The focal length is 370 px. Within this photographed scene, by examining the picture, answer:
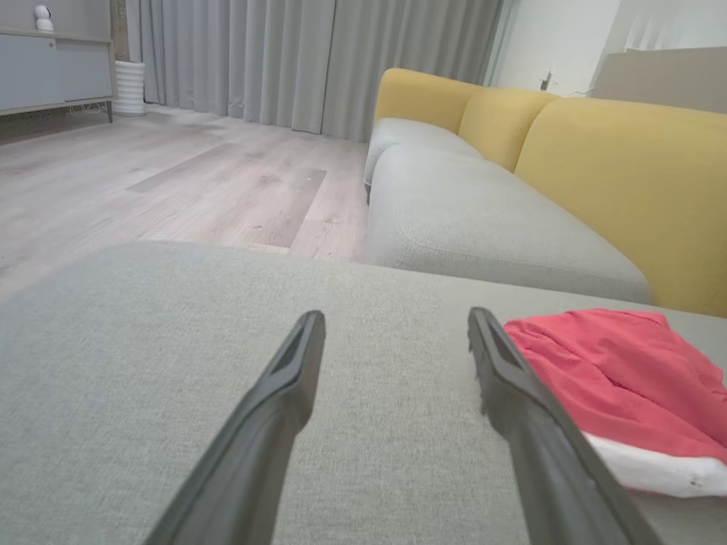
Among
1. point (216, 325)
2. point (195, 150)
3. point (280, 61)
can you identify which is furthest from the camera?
point (280, 61)

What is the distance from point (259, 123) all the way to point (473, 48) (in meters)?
2.104

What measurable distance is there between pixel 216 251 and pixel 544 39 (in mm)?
2644

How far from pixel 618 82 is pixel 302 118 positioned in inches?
110.93

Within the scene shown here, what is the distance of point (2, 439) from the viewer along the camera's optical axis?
0.693 ft

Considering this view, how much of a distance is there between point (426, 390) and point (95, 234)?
1.312 m

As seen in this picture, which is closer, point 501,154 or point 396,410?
point 396,410

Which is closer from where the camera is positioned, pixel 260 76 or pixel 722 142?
pixel 722 142

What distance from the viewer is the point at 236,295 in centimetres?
36.6

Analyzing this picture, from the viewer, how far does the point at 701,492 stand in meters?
0.197

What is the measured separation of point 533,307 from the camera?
1.402 ft

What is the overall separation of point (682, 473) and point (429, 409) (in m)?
0.162

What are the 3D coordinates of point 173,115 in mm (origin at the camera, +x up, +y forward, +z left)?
(1331, 3283, 1608)

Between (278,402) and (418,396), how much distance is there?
214 mm

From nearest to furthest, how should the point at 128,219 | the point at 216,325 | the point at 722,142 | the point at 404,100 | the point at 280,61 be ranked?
the point at 216,325 < the point at 722,142 < the point at 128,219 < the point at 404,100 < the point at 280,61

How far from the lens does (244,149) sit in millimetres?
2592

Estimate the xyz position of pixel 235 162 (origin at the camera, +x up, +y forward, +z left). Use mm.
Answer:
(649, 2269, 748)

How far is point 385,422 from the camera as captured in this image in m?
0.246

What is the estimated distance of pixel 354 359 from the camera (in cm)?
29.7

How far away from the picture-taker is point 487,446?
0.237m

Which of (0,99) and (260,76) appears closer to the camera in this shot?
(0,99)

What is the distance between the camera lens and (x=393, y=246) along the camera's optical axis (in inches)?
28.61

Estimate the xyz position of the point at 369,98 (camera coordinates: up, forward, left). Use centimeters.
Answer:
(165.7, 357.8, -6.6)
